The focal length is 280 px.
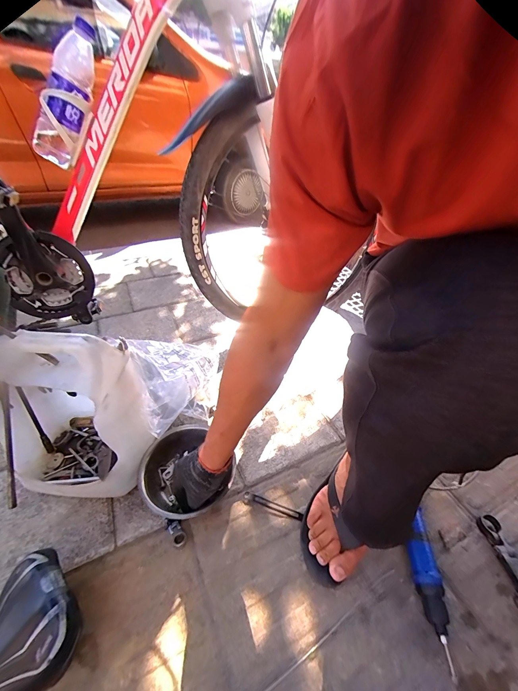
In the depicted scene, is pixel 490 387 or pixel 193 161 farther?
pixel 193 161

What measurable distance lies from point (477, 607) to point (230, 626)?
39.5 cm

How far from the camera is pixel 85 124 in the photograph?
538mm

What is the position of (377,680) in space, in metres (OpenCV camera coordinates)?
(0.164, 0.464, 0.390)

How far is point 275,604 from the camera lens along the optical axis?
44.6 centimetres

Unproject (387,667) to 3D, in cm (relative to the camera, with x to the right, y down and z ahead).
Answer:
(18.2, 45.6, 39.8)

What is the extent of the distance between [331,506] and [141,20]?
3.048 ft

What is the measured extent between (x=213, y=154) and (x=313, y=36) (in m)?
0.564

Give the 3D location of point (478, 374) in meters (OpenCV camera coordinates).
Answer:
(0.112, 0.015, 0.143)

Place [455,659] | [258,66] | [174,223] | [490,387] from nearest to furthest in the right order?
[490,387]
[455,659]
[258,66]
[174,223]

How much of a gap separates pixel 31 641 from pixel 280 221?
1.835 ft

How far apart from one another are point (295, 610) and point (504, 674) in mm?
294

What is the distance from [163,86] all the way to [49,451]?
2.071 metres

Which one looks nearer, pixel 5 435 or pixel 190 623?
pixel 190 623

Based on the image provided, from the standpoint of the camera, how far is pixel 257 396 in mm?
415

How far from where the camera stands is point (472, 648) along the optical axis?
0.415m

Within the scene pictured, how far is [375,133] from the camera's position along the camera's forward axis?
0.160 metres

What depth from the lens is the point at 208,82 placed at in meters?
2.003

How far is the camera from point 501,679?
0.391m

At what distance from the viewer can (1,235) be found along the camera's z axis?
511 millimetres

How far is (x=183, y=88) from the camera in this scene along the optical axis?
1927 mm

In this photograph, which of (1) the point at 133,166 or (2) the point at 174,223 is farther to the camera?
(2) the point at 174,223

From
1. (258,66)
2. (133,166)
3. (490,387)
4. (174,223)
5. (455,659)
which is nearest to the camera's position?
(490,387)
